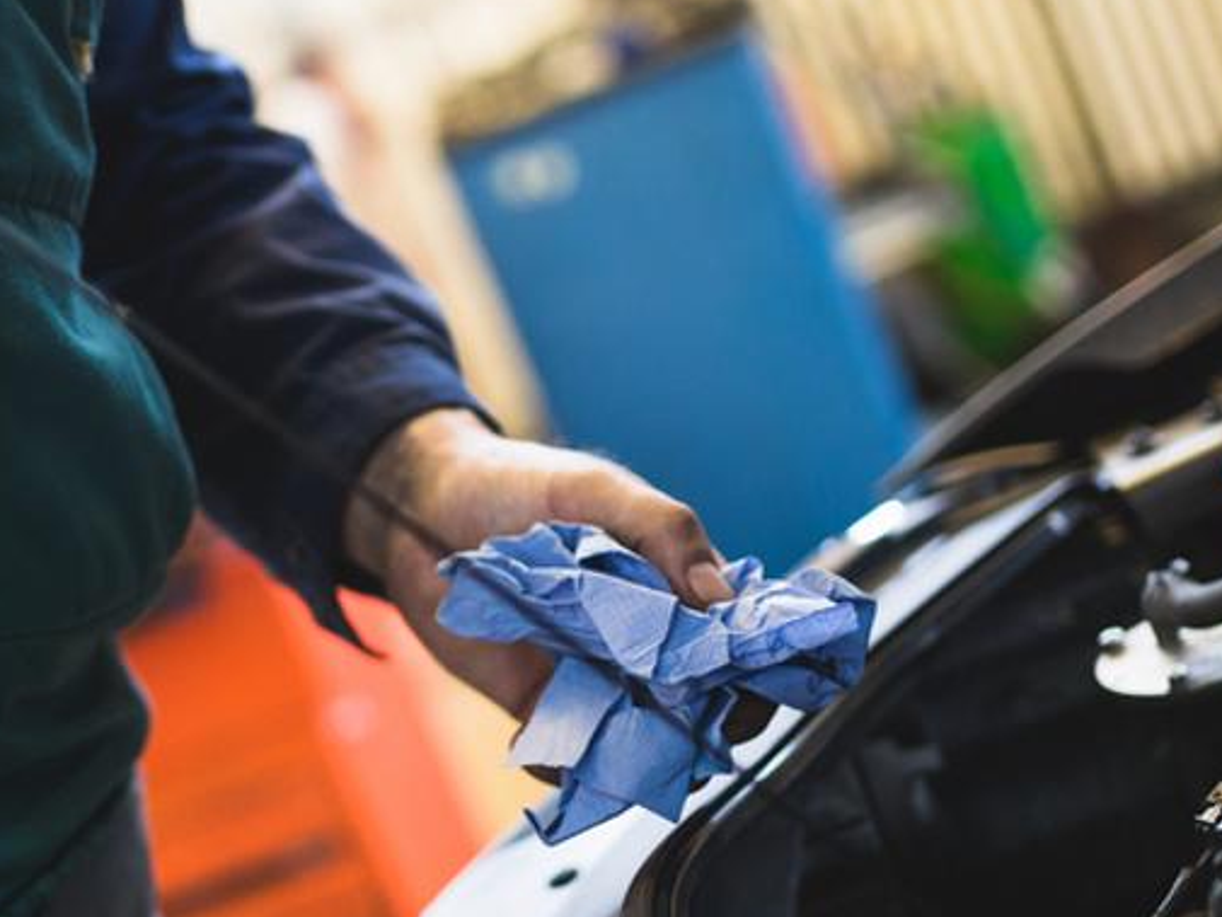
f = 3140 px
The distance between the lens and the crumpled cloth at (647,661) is 126.9cm.
